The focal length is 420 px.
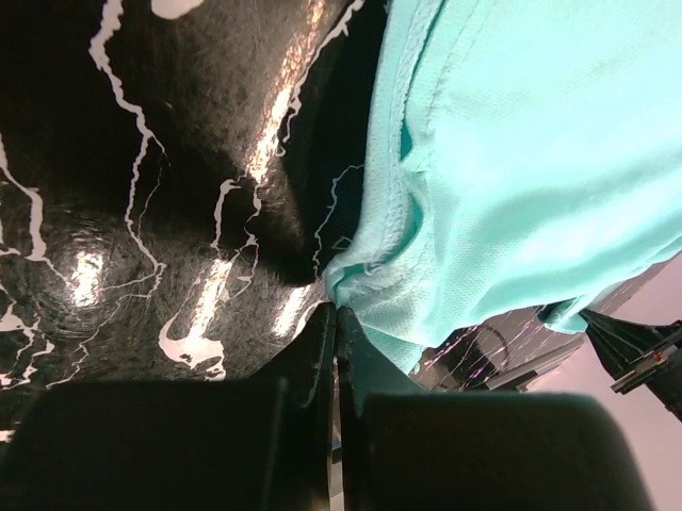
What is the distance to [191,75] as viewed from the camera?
0.259ft

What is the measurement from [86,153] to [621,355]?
56.9cm

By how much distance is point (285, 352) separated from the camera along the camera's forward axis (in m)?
0.10

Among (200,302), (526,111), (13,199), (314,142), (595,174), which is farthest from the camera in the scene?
(595,174)

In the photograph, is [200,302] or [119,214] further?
[200,302]

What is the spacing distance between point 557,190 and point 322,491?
0.18 metres

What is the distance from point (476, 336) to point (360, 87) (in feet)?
0.90

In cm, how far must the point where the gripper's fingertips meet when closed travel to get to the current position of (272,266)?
3.1

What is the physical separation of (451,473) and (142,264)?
3.79 inches

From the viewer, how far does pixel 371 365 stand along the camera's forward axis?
0.09 m

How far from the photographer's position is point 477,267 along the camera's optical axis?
7.98 inches

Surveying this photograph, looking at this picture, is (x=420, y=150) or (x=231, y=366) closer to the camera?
(x=420, y=150)

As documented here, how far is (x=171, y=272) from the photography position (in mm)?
112

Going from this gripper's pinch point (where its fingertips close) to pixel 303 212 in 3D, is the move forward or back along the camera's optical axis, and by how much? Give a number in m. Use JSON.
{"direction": "back", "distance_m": 0.026}

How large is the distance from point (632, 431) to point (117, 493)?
972 mm

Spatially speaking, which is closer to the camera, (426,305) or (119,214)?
(119,214)

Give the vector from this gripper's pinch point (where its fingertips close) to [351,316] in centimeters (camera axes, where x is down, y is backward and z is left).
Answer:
(-0.2, 2.4, -0.4)

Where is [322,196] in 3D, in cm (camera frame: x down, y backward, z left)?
(-1.9, -12.3, 0.6)

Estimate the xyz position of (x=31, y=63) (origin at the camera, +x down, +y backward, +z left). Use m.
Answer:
(-0.031, -0.065, 0.049)

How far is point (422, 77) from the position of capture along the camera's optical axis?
0.360 feet

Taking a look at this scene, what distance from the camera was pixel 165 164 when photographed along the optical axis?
0.09 meters

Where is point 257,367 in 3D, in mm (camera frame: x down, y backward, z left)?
(46, -174, 36)

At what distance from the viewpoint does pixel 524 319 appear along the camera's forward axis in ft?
1.27

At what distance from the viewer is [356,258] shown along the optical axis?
13.9 centimetres

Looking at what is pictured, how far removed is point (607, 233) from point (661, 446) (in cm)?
70.7

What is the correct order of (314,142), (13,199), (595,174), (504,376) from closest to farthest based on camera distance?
(13,199) < (314,142) < (595,174) < (504,376)

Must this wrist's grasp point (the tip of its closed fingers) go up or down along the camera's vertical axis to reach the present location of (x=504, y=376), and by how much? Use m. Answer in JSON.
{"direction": "down", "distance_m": 0.140}
